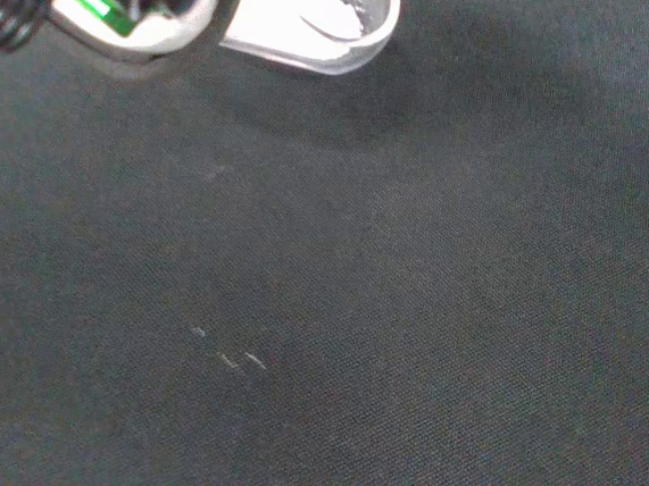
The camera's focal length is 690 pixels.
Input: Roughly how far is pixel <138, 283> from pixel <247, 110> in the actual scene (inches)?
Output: 2.1
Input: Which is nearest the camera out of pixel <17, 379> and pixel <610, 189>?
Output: pixel <17, 379>
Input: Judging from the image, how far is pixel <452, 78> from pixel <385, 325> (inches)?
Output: 2.9
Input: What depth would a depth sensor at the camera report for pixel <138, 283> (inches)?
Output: 6.5
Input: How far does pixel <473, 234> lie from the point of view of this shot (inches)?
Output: 6.9
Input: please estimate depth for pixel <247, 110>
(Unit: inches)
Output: 7.2
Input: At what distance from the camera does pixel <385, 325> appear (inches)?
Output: 6.5
